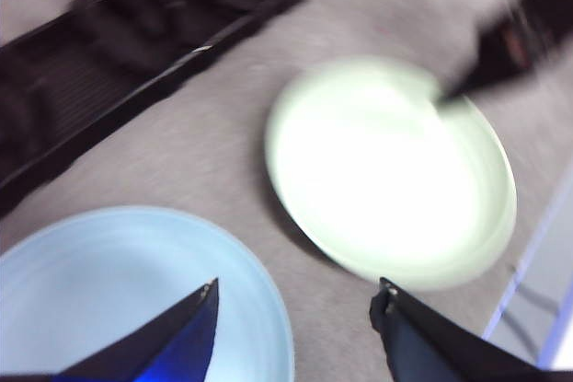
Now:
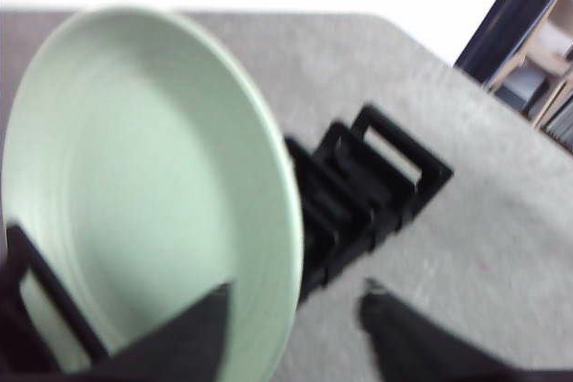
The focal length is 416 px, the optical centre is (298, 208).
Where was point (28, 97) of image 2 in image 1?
out of view
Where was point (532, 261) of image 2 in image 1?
[429, 6]
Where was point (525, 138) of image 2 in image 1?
out of view
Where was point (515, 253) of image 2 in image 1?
[410, 2]
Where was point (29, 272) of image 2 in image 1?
out of view
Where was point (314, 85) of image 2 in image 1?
out of view
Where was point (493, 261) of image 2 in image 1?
[383, 14]
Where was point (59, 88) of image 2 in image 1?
out of view
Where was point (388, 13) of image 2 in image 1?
out of view
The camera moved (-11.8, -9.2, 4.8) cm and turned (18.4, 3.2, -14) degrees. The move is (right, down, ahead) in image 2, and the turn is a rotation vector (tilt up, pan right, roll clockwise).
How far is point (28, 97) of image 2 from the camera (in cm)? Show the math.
In image 1: out of view, so can't triangulate
Estimated depth: about 22.8 cm
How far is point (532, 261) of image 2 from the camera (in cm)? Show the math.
In image 1: (429, 6)
Lens distortion: small
Without the rotation = (429, 6) rotated by (-18.4, -3.2, 14) degrees = (419, 184)
Shift in x = 419 - 532 = -113 px
Pixels from centre = 419 - 298 = 121 px
Depth = (focal length * move right - pixels from centre * move ahead) / shift = (416 * (-11.8) - 121 * 4.8) / (-113) = (-4908.8 - 580.8) / (-113) = -5489.6 / (-113) = 48.6 cm
